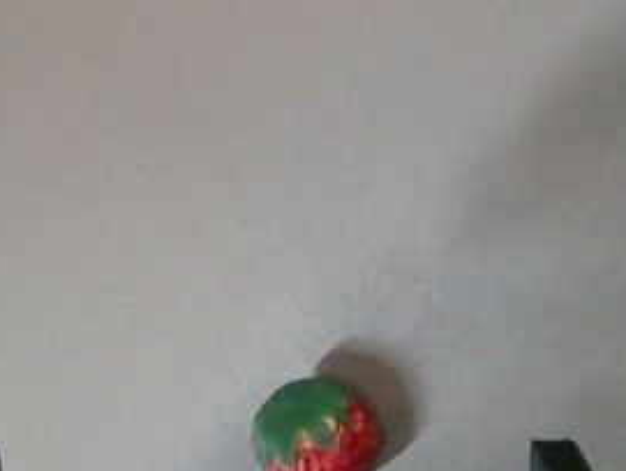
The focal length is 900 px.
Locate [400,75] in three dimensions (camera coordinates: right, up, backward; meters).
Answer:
(0.022, 0.041, -0.226)

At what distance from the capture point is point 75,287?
11.64 inches

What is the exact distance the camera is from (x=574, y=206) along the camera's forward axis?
0.695ft

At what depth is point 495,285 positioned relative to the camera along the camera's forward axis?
0.741 ft

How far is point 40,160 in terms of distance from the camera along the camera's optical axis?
0.958ft

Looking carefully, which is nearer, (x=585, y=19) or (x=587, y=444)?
(x=585, y=19)

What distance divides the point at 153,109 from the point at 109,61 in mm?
22

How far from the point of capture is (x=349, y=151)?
23.7cm

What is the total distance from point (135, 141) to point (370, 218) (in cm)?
8.1

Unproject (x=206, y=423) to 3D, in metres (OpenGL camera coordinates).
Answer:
(-0.032, -0.056, -0.280)

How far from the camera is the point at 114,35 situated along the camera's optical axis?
26.8 cm

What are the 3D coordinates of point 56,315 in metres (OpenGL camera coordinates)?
(-0.085, -0.026, -0.302)

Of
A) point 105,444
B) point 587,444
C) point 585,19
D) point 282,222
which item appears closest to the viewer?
point 585,19

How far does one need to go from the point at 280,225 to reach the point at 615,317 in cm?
9.3

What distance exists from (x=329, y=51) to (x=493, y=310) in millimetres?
79

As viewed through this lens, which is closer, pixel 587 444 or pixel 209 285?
pixel 587 444

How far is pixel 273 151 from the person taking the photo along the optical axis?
0.25m

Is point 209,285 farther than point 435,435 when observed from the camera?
Yes

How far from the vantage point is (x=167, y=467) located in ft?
0.96

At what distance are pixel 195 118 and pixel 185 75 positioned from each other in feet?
0.04

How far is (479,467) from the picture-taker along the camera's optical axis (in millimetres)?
238

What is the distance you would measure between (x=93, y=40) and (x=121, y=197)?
0.162 ft

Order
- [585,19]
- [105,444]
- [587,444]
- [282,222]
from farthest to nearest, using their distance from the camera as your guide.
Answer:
[105,444]
[282,222]
[587,444]
[585,19]
